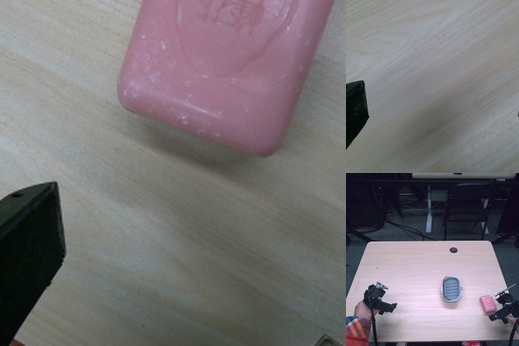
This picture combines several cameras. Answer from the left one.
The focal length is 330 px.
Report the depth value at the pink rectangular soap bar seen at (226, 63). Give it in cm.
9.0

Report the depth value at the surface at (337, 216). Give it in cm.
11.7

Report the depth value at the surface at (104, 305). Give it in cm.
13.6

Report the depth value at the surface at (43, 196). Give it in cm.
8.2

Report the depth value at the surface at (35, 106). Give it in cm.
13.2

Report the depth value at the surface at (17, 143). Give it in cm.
13.4

